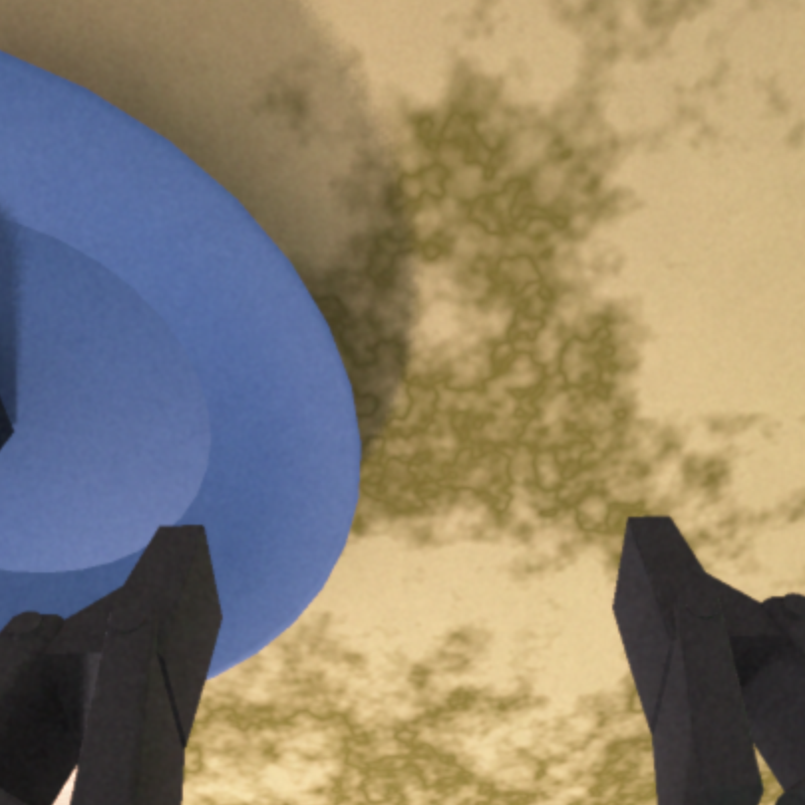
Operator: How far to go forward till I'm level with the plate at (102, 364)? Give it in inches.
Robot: approx. 4 inches
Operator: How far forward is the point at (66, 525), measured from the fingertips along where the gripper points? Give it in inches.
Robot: approx. 4 inches
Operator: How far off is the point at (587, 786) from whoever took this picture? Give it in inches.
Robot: approx. 15 inches
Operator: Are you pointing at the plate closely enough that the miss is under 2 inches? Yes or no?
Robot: no
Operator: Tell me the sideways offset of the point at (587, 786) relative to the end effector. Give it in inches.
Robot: 3 inches to the right
